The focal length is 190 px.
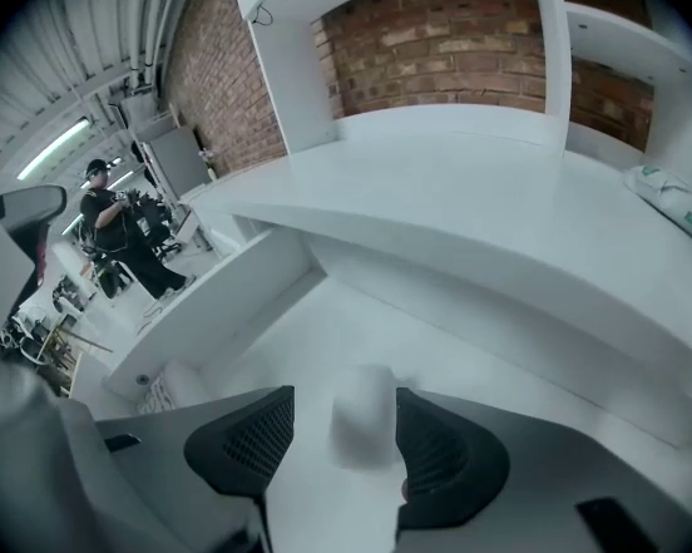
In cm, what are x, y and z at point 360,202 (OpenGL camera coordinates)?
(0.6, 3.4, -8.5)

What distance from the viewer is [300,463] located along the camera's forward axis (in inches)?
3.99

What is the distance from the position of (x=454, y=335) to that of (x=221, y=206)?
0.294 meters

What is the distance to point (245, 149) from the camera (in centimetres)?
127.4

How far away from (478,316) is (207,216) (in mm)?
450

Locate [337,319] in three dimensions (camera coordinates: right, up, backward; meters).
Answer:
(-0.009, -0.046, -0.201)

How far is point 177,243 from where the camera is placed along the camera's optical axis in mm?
2724

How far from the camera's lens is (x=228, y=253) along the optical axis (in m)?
0.398

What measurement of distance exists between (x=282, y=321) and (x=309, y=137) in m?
0.680

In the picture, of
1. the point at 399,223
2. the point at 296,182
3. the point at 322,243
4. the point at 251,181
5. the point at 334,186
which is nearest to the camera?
the point at 399,223

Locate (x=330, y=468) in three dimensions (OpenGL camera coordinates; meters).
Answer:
(-0.012, -0.135, -0.096)

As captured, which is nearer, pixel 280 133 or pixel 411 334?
pixel 411 334

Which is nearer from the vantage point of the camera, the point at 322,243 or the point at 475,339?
the point at 475,339

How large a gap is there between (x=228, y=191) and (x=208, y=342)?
23.8cm

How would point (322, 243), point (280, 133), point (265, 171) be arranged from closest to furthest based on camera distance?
point (322, 243), point (265, 171), point (280, 133)

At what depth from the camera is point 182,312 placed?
155 mm

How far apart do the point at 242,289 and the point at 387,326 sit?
0.546 ft

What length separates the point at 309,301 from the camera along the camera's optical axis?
0.229m

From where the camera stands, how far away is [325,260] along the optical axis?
9.37 inches

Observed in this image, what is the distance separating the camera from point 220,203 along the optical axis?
209 mm

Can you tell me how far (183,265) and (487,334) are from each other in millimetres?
3039

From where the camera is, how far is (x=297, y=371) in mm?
163

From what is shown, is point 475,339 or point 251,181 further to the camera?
point 251,181
